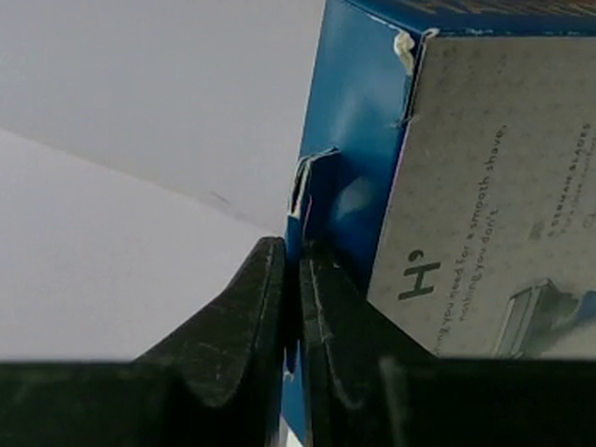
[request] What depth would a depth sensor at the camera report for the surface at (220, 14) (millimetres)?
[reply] roughly 670mm
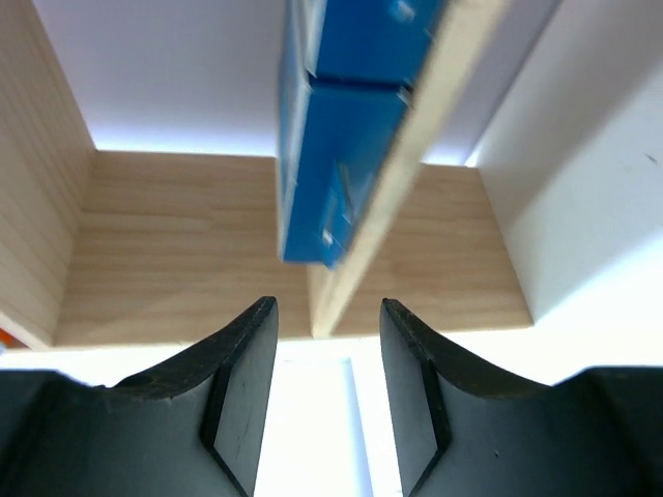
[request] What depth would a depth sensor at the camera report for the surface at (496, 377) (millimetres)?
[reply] roughly 73mm
